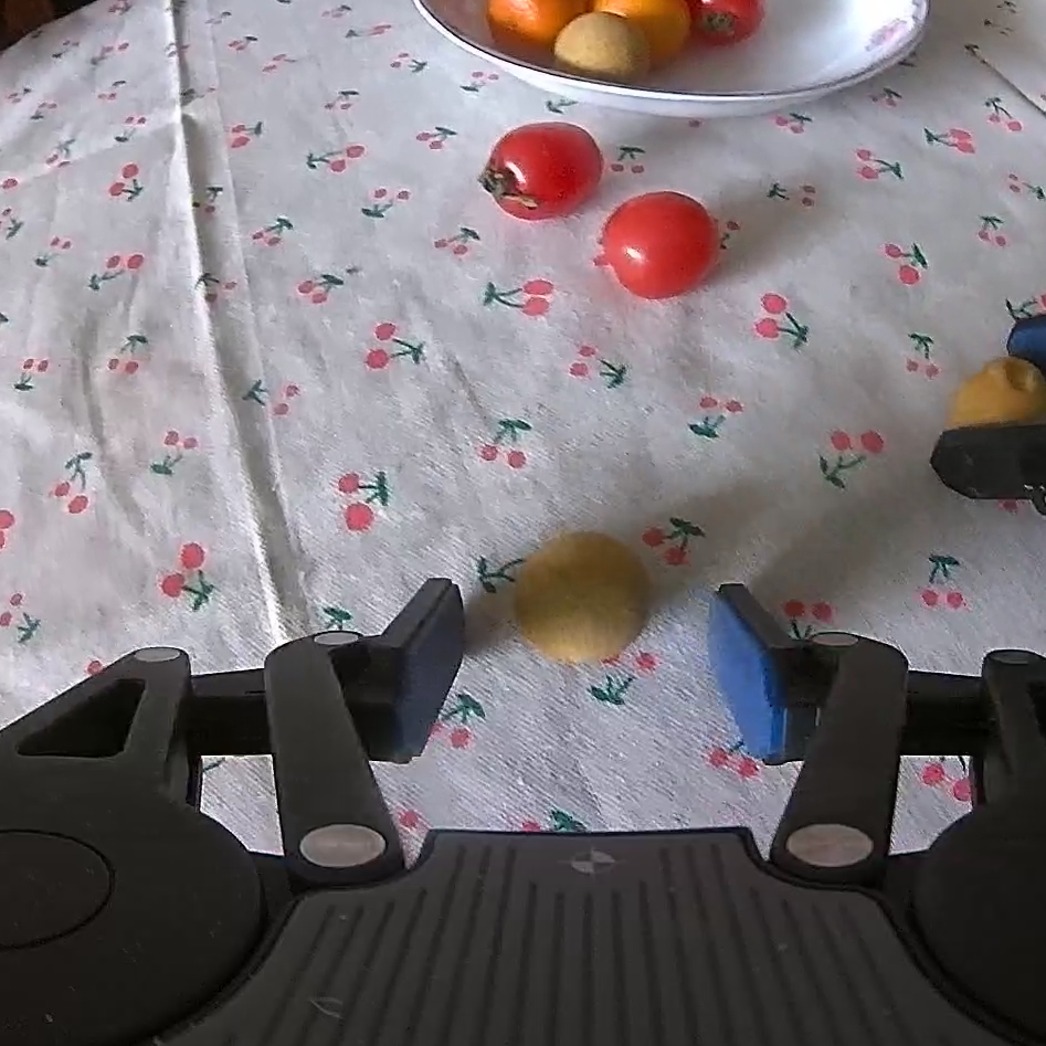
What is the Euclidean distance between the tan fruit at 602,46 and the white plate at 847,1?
11.6 cm
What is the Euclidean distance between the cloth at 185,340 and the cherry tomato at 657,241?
12.5 cm
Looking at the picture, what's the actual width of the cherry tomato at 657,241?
2.9 cm
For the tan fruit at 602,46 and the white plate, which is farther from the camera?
the white plate
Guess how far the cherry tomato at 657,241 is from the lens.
19.3 cm
